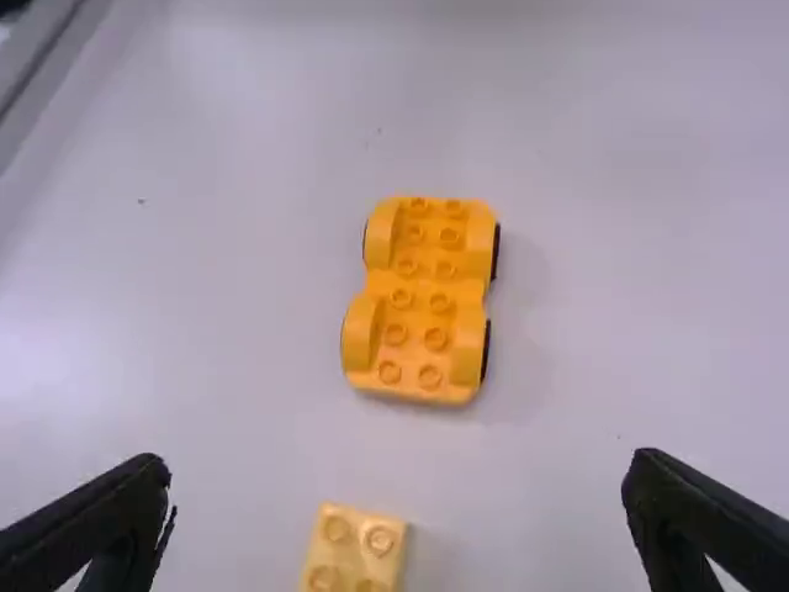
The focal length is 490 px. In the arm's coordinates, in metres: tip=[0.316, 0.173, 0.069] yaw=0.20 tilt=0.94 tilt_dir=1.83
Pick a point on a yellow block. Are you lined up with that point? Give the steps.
Yellow block: pixel (358, 548)
Where the gripper would land if lowered vertically: (422, 517)
Offset right in the picture ≈ -0.022 m
Offset up in the picture ≈ -0.011 m
Picture right, in the arm's axes = (cos(yaw), sin(yaw)) = (cos(0.20), sin(0.20)) = (0.980, 0.199)
Picture up, in the arm's axes = (-sin(yaw), cos(yaw)) = (-0.199, 0.980)
Move = offset right * picture right + offset up * picture up = -0.022 * (0.980, 0.199) + (-0.011) * (-0.199, 0.980) = (-0.019, -0.015) m
New position = tip + move = (0.316, 0.173) + (-0.019, -0.015) = (0.297, 0.158) m
Distance to move = sqrt((-0.019)^2 + (-0.015)^2) = 0.024 m
Lined up (within 0.02 m)? 0.024 >= 0.02, so no
